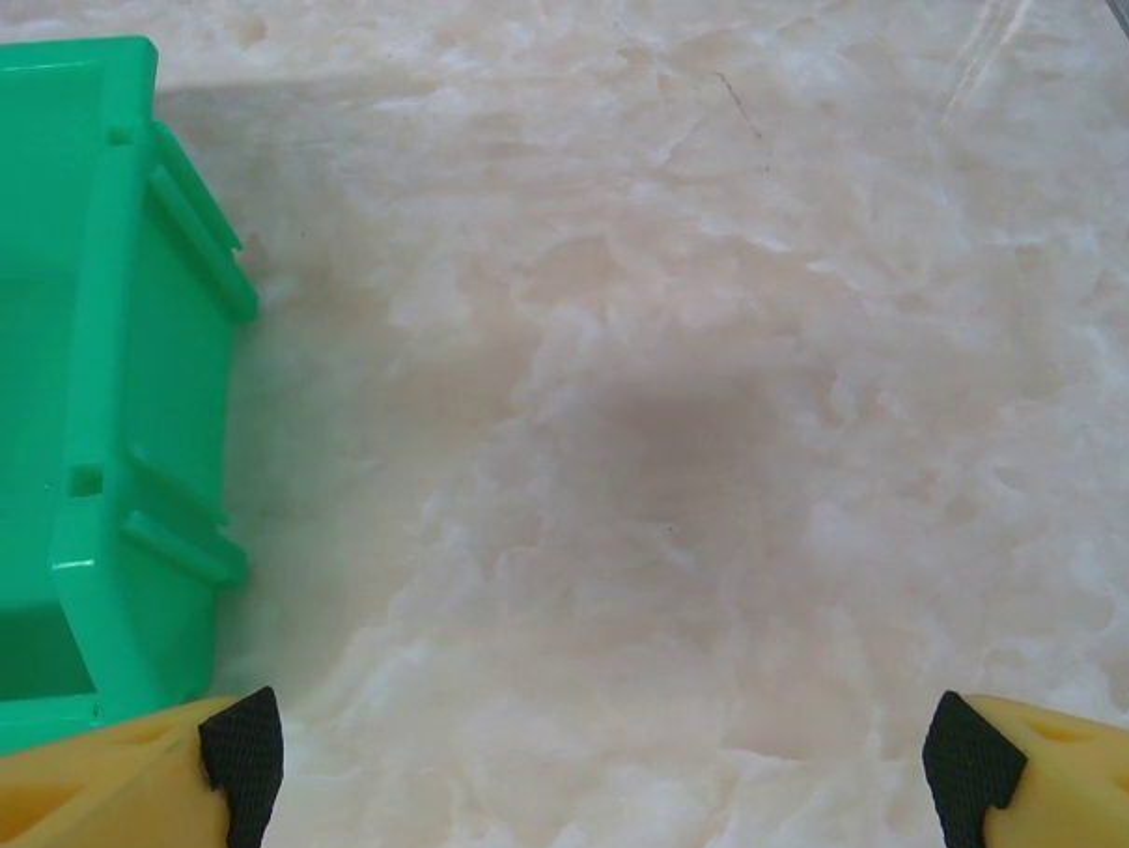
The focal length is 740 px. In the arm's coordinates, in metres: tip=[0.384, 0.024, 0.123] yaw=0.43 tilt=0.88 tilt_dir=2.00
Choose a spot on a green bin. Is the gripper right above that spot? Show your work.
Green bin: pixel (140, 374)
Spot straight below the gripper: (596, 764)
Gap right in the image ≈ -0.108 m
Gap up in the image ≈ 0.083 m
Image right, in the arm's axes = (cos(yaw), sin(yaw)) = (cos(0.43), sin(0.43)) = (0.909, 0.417)
Image up, in the arm's axes = (-sin(yaw), cos(yaw)) = (-0.417, 0.909)
Move = gap right · image right + gap up · image up = -0.108 · (0.909, 0.417) + 0.083 · (-0.417, 0.909) = (-0.133, 0.030) m
New position = tip + move = (0.384, 0.024) + (-0.133, 0.030) = (0.251, 0.054) m
Length of the move = √((-0.133)² + 0.030²) = 0.136 m
Lined up (within 0.02 m)? 0.136 ≥ 0.02, so no
